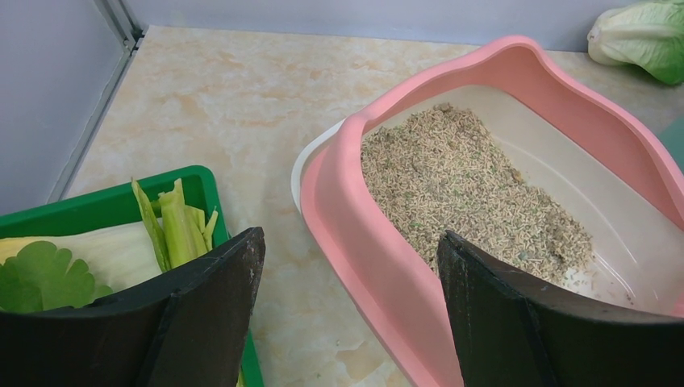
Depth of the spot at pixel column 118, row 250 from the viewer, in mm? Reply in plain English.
The spot at pixel column 118, row 250 appears at a camera distance of 273 millimetres.
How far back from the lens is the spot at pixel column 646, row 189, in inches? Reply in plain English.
Measured from the camera, the spot at pixel column 646, row 189 is 12.0 inches away.
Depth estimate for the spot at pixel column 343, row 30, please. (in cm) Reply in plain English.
Relative to the camera, the spot at pixel column 343, row 30 sits at a depth of 54.9 centimetres.
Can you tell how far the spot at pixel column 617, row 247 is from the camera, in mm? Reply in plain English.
The distance from the camera to the spot at pixel column 617, row 247 is 357 millimetres.
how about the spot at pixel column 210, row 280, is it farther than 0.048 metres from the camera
yes
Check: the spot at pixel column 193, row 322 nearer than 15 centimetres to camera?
yes
